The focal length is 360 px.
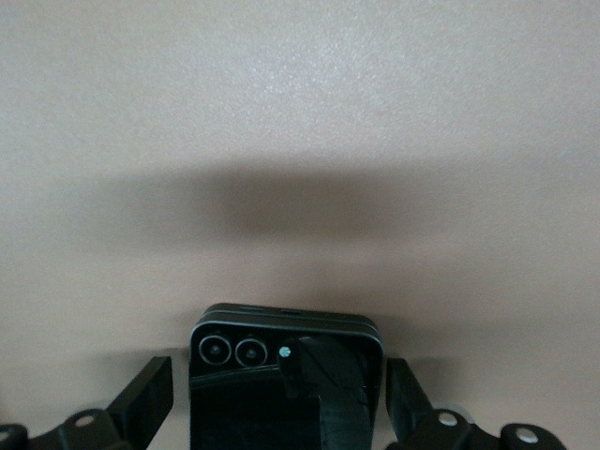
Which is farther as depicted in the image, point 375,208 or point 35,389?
point 35,389

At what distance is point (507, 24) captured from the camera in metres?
0.12

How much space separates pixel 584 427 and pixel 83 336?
0.701ft

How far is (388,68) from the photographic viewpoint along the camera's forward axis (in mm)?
123

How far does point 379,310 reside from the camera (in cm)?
14.3

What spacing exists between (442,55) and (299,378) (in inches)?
4.87

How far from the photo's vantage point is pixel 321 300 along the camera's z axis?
0.14 m

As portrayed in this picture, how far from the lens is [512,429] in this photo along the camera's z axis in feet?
0.32

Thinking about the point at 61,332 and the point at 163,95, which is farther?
the point at 61,332

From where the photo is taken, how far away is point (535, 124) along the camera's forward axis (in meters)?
0.13

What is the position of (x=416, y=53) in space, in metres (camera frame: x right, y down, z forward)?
(0.038, -0.059, 0.122)

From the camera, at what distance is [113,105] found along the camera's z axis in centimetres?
12.8

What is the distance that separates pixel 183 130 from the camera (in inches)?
5.11

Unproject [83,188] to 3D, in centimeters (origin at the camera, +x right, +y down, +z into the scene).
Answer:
(-8.2, -1.5, 13.6)

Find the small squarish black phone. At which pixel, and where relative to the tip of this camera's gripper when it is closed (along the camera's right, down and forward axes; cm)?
[240,408], offset (-1.3, 0.5, -2.9)

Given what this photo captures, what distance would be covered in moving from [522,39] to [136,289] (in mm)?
166

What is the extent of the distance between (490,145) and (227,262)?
10.6 cm
